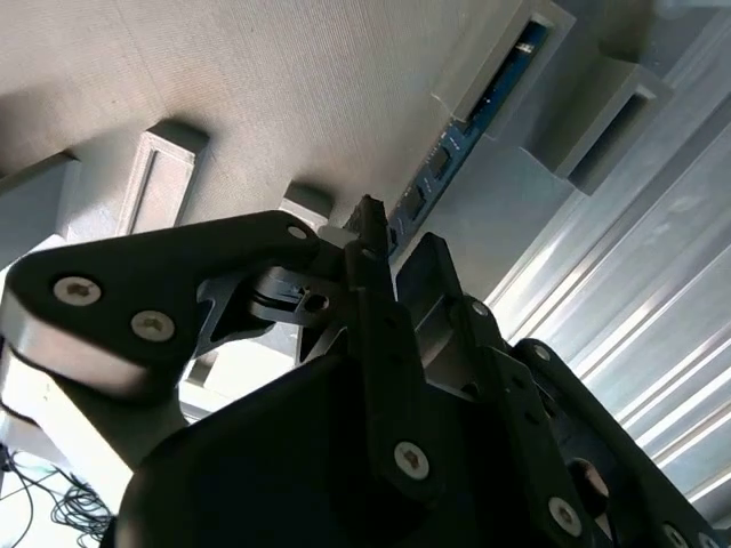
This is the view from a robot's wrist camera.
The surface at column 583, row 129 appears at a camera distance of 128mm.
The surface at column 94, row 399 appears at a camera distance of 67mm.
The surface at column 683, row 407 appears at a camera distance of 222mm.
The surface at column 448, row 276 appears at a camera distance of 131mm.
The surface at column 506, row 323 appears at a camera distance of 197mm.
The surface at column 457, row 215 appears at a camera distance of 165mm.
